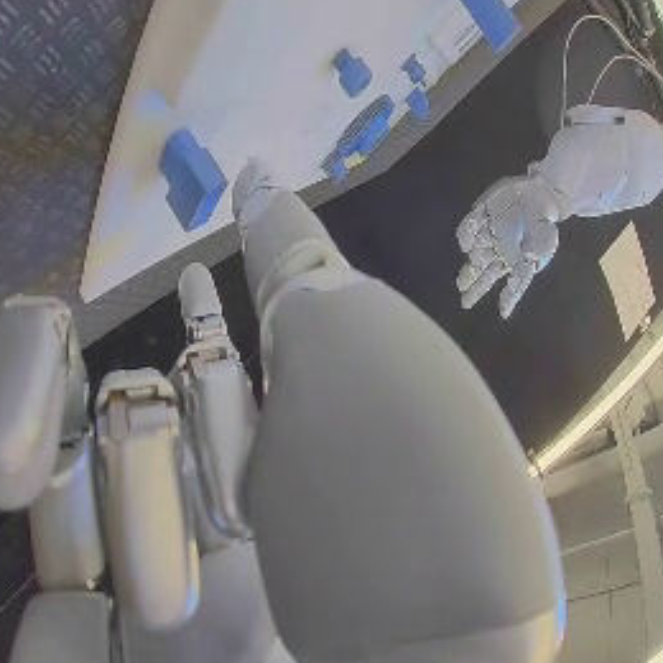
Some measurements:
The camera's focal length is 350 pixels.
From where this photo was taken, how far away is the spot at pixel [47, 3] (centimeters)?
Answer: Relative to the camera, the spot at pixel [47, 3] sits at a depth of 4.2 cm.
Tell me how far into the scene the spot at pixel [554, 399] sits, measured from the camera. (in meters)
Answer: From the viewpoint of this photo, the spot at pixel [554, 399] is 1.147 m away.
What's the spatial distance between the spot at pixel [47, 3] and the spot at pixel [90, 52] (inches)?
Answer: As the crow flies, the spot at pixel [47, 3] to the spot at pixel [90, 52] is 0.7 in.
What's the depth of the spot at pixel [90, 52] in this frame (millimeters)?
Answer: The distance from the camera to the spot at pixel [90, 52] is 61 mm.
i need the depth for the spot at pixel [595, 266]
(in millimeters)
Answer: The distance from the camera to the spot at pixel [595, 266] is 1034 mm.
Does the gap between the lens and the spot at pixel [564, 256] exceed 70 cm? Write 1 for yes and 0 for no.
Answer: 1
